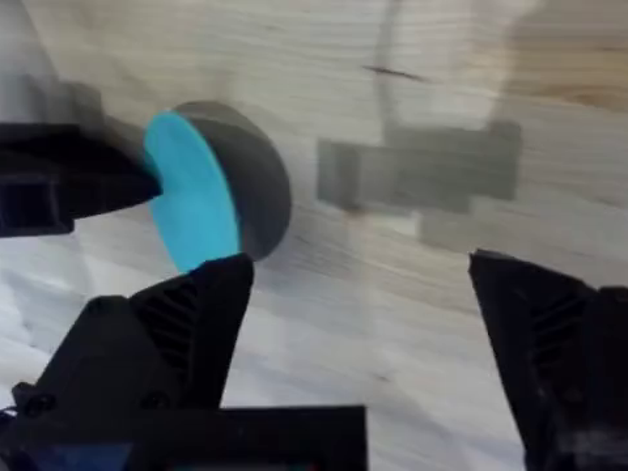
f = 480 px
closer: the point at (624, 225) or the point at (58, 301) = The point at (624, 225)
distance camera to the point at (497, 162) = 9.5 inches
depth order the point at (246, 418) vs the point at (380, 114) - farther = The point at (380, 114)
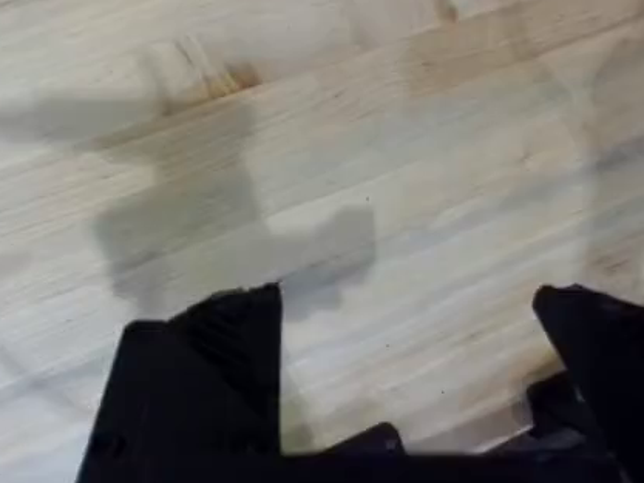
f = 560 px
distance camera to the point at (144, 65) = 14.8 inches
